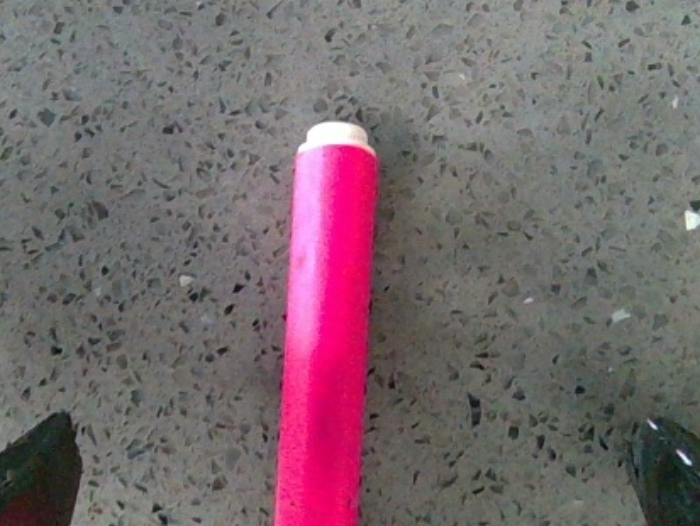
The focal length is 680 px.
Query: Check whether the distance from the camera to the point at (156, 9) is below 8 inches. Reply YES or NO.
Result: YES
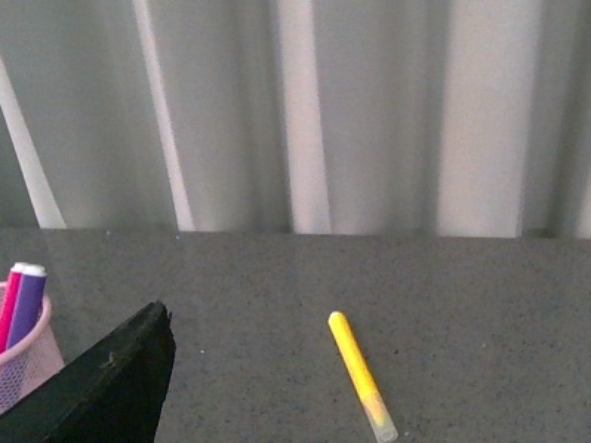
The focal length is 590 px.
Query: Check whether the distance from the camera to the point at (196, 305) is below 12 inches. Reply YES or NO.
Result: NO
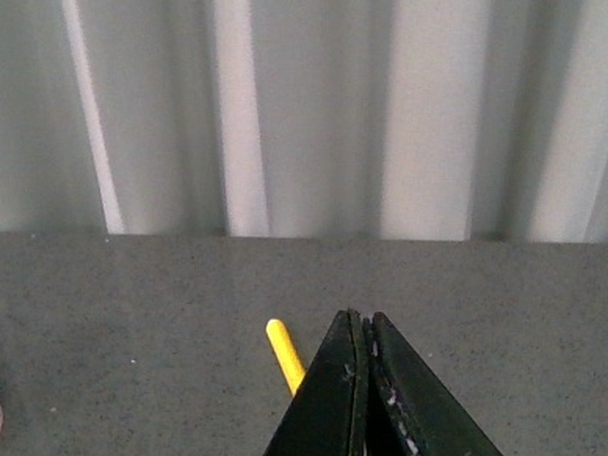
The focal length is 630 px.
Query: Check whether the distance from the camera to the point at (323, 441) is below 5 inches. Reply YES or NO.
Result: YES
